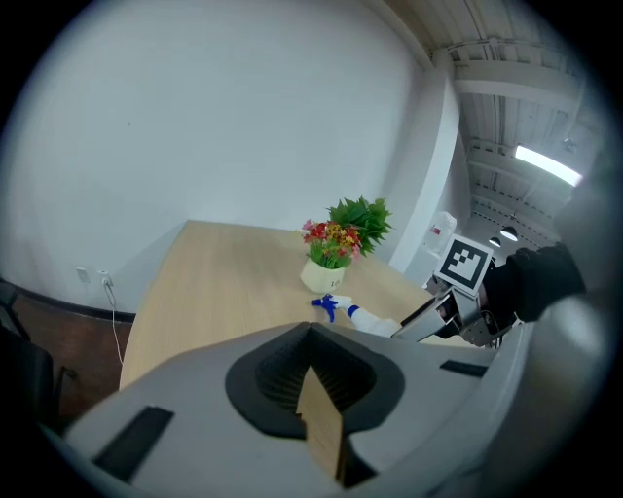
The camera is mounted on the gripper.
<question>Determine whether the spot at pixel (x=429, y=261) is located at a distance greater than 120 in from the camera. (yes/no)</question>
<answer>No</answer>
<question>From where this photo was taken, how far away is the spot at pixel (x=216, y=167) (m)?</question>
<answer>0.570 m</answer>
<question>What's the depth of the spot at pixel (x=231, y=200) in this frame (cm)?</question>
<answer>67.0 cm</answer>
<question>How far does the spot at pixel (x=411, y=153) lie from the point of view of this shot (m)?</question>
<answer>1.052 m</answer>
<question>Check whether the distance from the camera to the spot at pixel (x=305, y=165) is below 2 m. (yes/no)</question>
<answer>Yes</answer>
